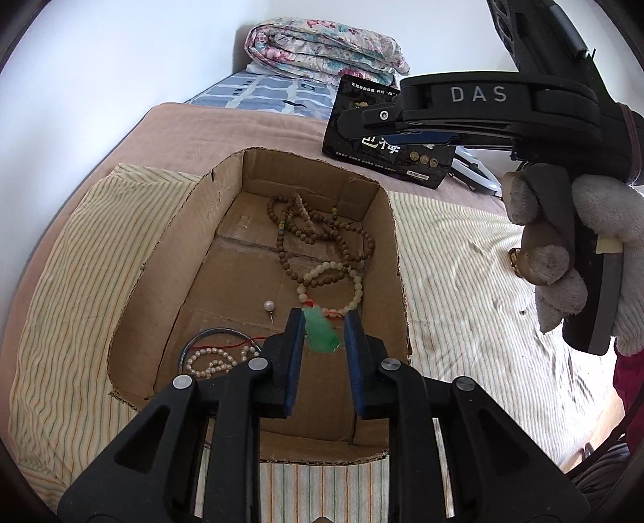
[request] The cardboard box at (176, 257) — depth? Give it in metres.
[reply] 0.167 m
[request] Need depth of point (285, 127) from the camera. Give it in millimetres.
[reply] 449 mm
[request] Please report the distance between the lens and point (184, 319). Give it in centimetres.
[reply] 17.1 cm
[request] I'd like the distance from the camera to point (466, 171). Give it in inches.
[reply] 18.6 in
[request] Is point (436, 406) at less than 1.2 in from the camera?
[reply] no
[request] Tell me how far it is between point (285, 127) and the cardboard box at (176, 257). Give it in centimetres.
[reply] 38.3 cm
